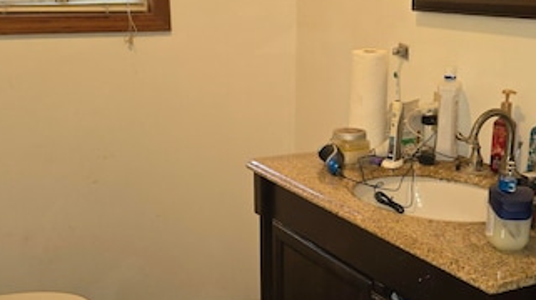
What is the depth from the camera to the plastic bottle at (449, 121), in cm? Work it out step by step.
Opposite edges: (449, 72), (445, 160)
True size parallel to the image plane ≈ 23.7 cm
Size in pixels = sqrt((449 - 445)^2 + (160 - 72)^2) = 88 px
Focal length ≈ 710 px
Depth = focal length * true size / size in pixels = 710 * 23.7 / 88 = 191.2 cm
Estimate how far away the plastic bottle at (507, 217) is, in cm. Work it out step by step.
Opposite edges: (515, 186), (515, 252)
True size parallel to the image plane ≈ 11.8 cm
Size in pixels = 252 - 186 = 66 px
Depth = focal length * true size / size in pixels = 710 * 11.8 / 66 = 126.9 cm
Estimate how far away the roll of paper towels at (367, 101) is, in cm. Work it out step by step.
Opposite edges: (374, 48), (369, 148)
True size parallel to the image plane ≈ 26.9 cm
Size in pixels = sqrt((374 - 369)^2 + (148 - 48)^2) = 100 px
Depth = focal length * true size / size in pixels = 710 * 26.9 / 100 = 191.0 cm
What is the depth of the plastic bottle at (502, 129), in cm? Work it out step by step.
Opposite edges: (505, 88), (499, 170)
True size parallel to the image plane ≈ 20.0 cm
Size in pixels = sqrt((505 - 499)^2 + (170 - 88)^2) = 82 px
Depth = focal length * true size / size in pixels = 710 * 20.0 / 82 = 173.2 cm
